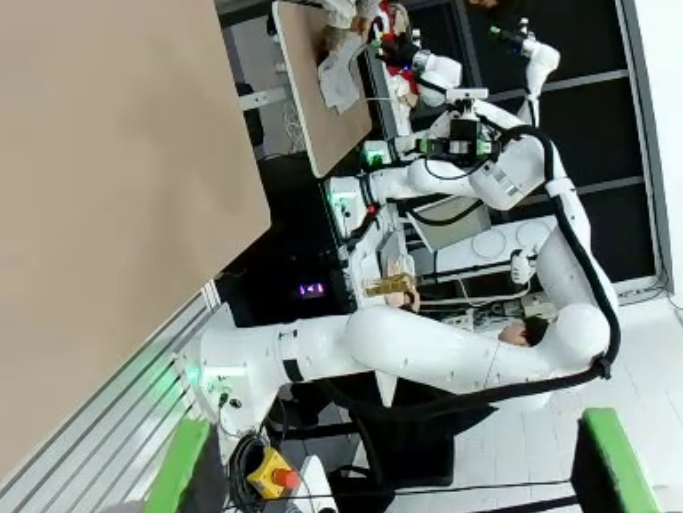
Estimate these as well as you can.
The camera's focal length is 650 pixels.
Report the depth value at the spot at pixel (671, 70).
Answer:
413.7 cm
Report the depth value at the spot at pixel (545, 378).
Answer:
99.8 cm
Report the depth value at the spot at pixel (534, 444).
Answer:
374.6 cm
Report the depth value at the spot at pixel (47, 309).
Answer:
61.0 cm
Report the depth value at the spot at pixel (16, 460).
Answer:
51.9 cm
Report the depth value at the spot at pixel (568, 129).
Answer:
469.8 cm
